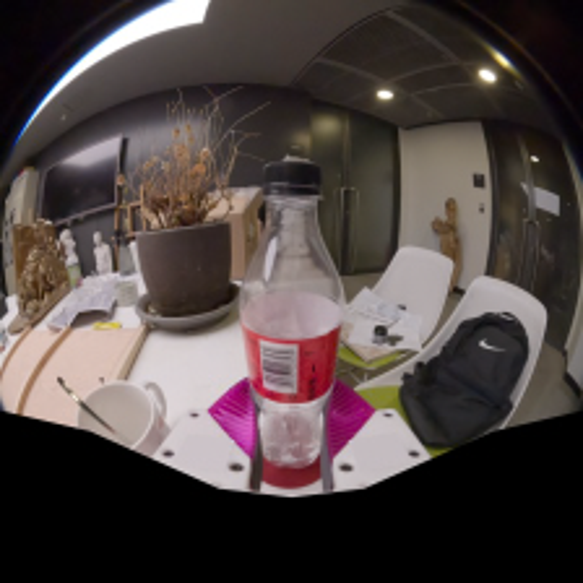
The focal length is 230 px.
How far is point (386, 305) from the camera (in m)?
1.061
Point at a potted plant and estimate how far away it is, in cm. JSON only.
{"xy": [183, 251], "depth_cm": 37.9}
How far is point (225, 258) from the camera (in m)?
0.458
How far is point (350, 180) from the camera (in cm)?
294.5
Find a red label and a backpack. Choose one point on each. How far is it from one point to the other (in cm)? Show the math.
Red label: at (282, 370), depth ≈ 10.0 cm
Backpack: at (451, 399), depth ≈ 43.2 cm
Offset across the image ≈ 49.2 cm
Depth offset = 43.2 − 10.0 = 33.2 cm
Straight-line distance = √(offset across the image² + depth offset²) = √(49.2² + 33.2²) = 59.4 cm
